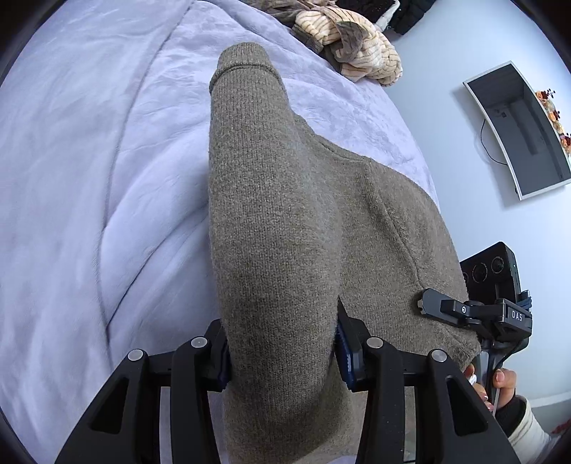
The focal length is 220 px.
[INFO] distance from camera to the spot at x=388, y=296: 14.7 centimetres
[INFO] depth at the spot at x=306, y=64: 33.5 centimetres
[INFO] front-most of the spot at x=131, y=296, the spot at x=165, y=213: the spot at x=131, y=296
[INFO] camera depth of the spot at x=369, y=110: 43.3 centimetres
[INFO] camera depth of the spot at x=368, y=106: 43.5 centimetres
